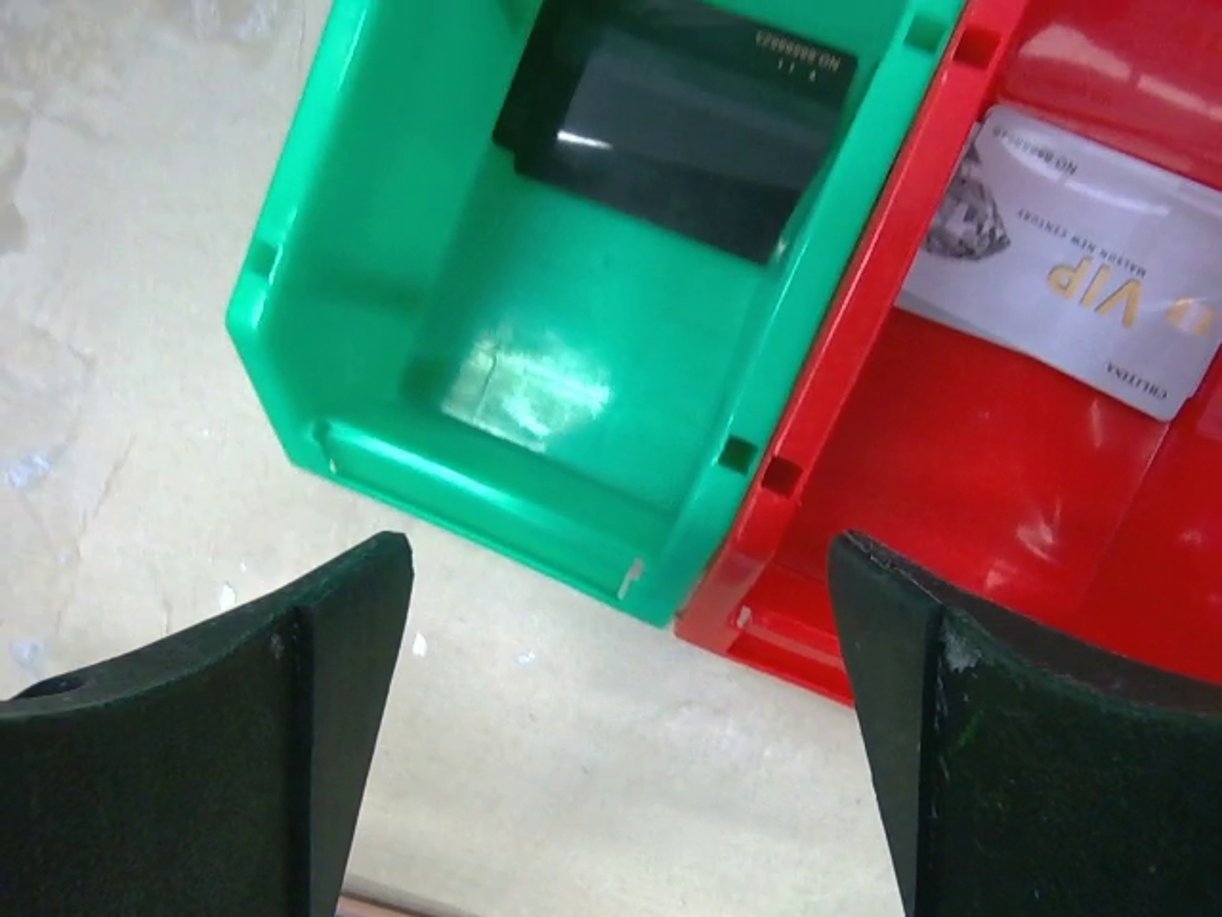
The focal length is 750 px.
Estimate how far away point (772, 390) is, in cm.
15.4
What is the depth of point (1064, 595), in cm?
22.1
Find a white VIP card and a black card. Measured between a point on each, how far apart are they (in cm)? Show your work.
White VIP card: at (1072, 253), depth ≈ 20.7 cm
Black card: at (680, 113), depth ≈ 21.8 cm
Difference across the image ≈ 11.7 cm
Depth difference = 21.8 - 20.7 = 1.1 cm
Distance = √(difference across the image² + depth difference²) = √(11.7² + 1.1²) = 11.8 cm
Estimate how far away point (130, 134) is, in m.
0.25
